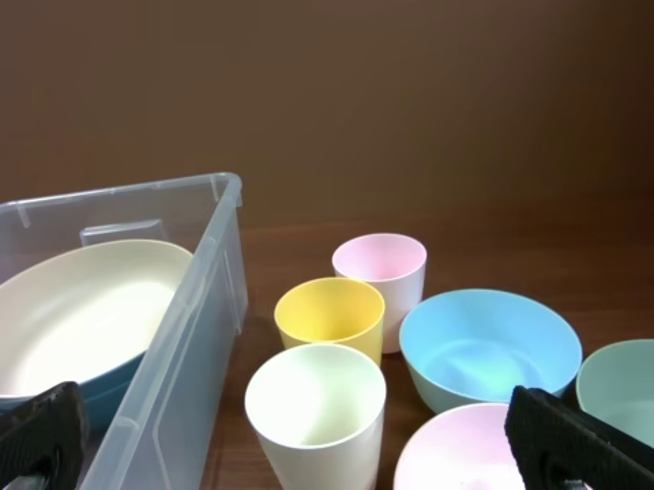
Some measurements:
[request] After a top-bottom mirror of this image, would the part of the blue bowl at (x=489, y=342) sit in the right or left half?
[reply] right
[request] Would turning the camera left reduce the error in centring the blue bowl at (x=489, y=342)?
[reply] no
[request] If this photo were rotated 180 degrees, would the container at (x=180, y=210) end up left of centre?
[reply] no
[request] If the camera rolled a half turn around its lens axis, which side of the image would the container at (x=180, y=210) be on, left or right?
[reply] right
